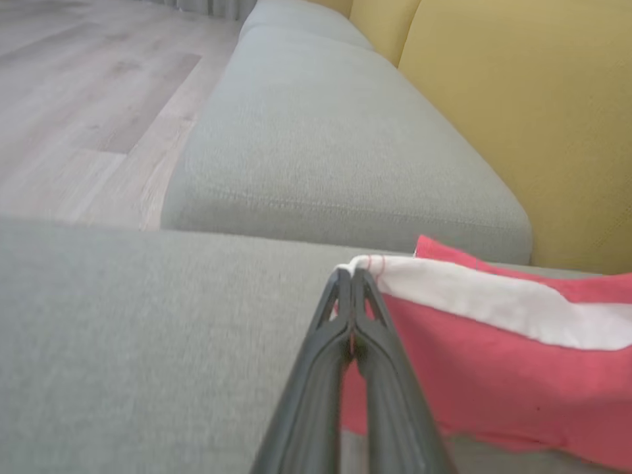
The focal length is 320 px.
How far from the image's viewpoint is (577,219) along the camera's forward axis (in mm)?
468

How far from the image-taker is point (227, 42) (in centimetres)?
235.1

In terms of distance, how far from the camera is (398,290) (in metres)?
0.117

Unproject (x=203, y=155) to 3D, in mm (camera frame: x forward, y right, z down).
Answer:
(438, -145, -105)

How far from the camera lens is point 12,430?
0.475 feet

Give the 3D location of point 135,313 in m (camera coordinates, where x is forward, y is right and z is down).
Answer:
(0.204, -0.109, 0.047)

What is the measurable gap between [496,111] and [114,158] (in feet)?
3.404

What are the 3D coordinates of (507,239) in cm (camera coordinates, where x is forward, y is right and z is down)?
(46.6, 29.4, 0.3)

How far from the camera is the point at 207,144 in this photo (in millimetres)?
456

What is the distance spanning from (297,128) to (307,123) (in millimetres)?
23

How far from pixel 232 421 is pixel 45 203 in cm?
90.3

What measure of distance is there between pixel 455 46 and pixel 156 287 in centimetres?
99.4

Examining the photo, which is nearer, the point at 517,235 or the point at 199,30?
the point at 517,235

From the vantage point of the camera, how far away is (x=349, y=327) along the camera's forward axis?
8.0cm

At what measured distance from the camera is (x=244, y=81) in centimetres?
64.1

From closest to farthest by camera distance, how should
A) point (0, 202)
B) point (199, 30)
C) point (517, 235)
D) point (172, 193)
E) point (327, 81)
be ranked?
point (172, 193), point (517, 235), point (327, 81), point (0, 202), point (199, 30)

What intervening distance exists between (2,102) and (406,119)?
4.374 feet

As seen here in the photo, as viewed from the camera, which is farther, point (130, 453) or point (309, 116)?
point (309, 116)

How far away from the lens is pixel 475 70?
2.516ft

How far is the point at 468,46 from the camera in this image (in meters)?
0.810

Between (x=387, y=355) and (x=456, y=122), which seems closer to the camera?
(x=387, y=355)

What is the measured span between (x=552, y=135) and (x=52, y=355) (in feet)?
2.288

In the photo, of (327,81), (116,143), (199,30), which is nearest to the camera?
(327,81)
